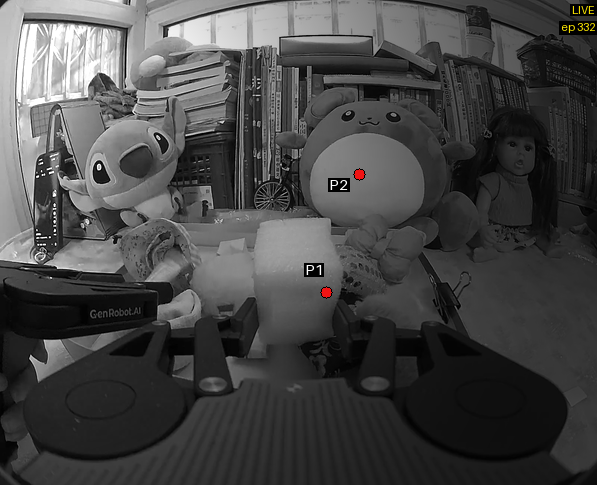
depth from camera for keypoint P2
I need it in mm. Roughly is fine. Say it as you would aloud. three hundred sixteen millimetres
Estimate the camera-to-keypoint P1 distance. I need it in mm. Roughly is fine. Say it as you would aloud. one hundred twenty-five millimetres
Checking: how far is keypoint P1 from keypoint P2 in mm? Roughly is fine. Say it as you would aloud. two hundred twenty-four millimetres
